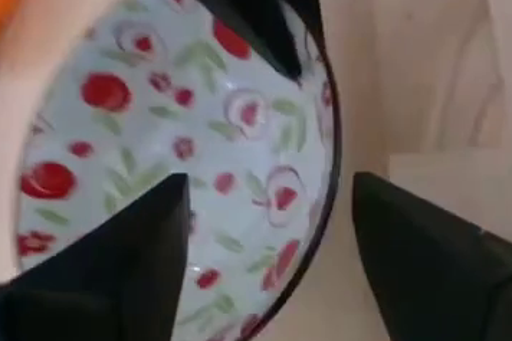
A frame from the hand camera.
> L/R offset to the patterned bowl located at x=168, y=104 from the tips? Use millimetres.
36 to the left
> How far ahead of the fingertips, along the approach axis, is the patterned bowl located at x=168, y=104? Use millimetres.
82
